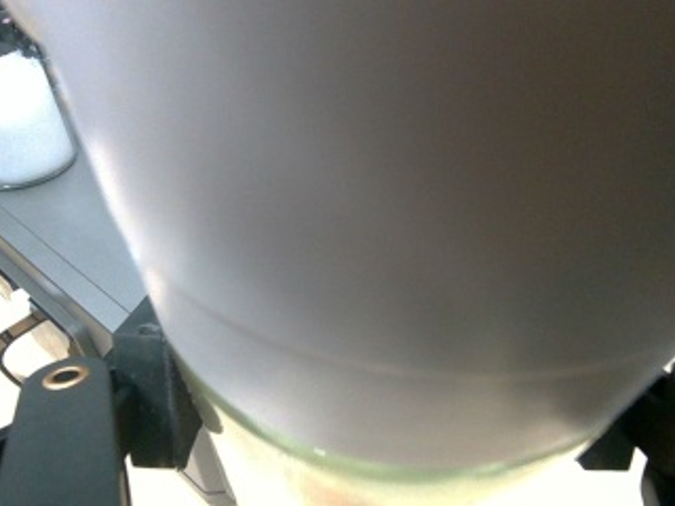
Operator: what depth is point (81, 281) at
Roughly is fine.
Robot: 20 cm
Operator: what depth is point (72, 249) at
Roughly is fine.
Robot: 21 cm
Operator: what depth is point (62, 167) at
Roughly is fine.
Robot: 25 cm
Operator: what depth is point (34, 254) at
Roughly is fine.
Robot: 21 cm
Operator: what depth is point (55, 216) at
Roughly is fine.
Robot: 23 cm
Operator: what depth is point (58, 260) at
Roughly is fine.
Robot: 21 cm
